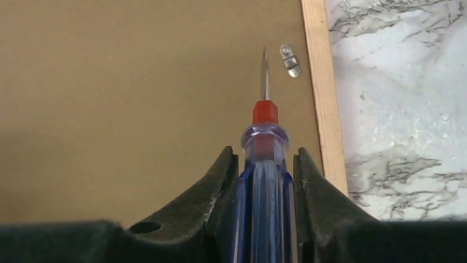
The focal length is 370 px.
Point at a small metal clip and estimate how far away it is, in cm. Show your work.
Location: (290, 61)
Edges: (283, 45), (297, 75)
Apparent span = √((297 − 283)² + (75 − 45)²) = 33 px
Physical span ≈ 2.3 cm
Depth = focal length × physical span / apparent span = 370 × 2.3 / 33 = 25.8 cm
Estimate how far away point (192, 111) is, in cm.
27.2
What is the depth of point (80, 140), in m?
0.285
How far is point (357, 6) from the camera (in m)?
0.253
